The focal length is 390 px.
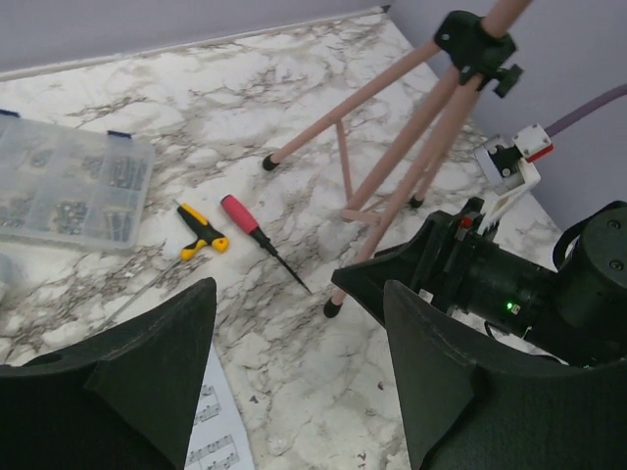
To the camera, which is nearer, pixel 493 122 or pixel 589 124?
pixel 589 124

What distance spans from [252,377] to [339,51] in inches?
22.57

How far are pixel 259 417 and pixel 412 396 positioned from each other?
34.8cm

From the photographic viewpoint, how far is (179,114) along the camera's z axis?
537 millimetres

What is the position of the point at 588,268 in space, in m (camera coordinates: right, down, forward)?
(0.146, 0.016, 0.204)

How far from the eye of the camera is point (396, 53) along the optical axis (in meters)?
0.740

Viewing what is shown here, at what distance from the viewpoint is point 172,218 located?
47.1cm

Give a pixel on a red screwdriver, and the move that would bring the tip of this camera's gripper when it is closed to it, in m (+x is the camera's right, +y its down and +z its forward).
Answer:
[250, 225], offset (-0.076, -0.036, 0.329)

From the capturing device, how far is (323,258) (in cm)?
51.1

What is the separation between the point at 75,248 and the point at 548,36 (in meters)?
0.733

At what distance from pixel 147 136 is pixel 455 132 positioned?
393 mm

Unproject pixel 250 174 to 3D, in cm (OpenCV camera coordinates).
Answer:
(-9.2, -9.0, 52.9)

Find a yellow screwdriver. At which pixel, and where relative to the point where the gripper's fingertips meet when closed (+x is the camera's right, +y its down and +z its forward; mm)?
(201, 236), offset (-132, -23, 311)

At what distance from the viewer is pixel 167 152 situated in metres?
0.506

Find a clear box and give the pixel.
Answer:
(69,191)

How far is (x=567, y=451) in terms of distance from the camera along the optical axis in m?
0.047

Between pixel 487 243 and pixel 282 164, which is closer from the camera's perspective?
pixel 487 243

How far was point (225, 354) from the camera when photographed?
0.425 metres

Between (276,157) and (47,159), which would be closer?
(47,159)

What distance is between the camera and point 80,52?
20.65 inches
